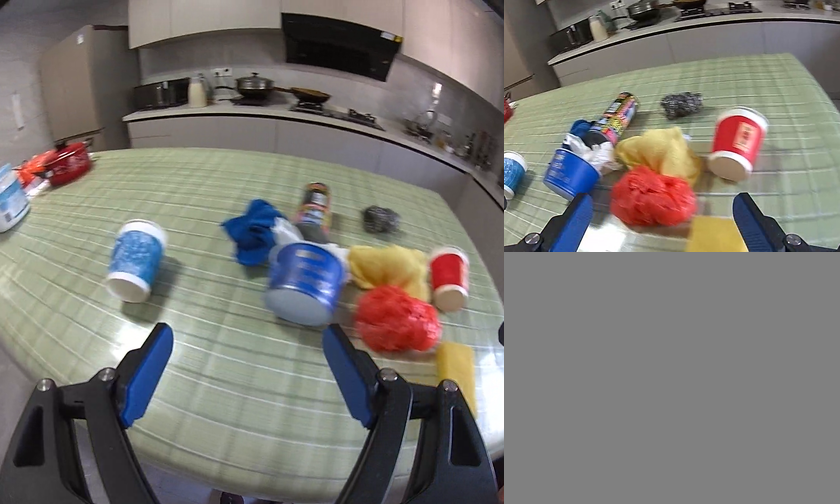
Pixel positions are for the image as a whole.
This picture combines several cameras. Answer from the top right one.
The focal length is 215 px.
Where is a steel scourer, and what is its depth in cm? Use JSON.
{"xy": [681, 103], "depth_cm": 39.0}
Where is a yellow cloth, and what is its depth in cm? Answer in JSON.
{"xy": [659, 151], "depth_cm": 28.0}
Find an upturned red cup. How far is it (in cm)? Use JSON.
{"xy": [739, 141], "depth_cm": 24.7}
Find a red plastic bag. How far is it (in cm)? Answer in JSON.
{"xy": [653, 196], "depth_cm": 23.2}
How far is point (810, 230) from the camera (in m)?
0.177
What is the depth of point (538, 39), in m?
2.051
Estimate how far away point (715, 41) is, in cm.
149.8
